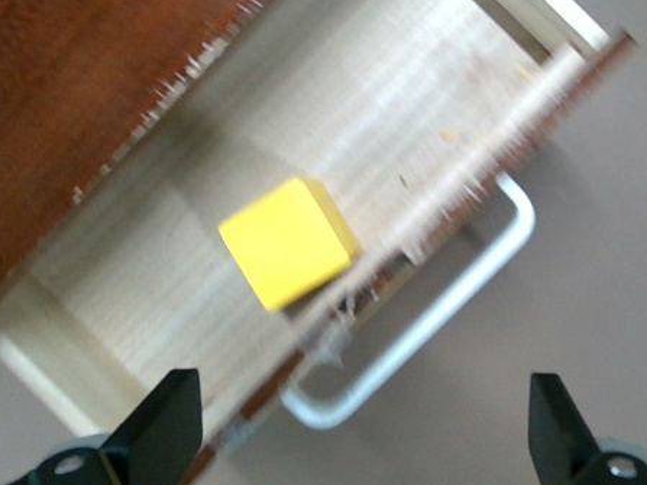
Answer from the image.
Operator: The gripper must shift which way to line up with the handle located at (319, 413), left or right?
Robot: Left.
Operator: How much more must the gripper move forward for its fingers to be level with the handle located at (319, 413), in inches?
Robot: 4.4 inches.
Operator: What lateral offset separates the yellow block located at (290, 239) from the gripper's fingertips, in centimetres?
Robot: Left: 4.5 centimetres.
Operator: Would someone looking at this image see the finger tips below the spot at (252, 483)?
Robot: No.
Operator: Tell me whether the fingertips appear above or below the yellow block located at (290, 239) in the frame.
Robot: Below.
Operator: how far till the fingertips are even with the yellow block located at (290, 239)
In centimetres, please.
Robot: 11.3 centimetres.
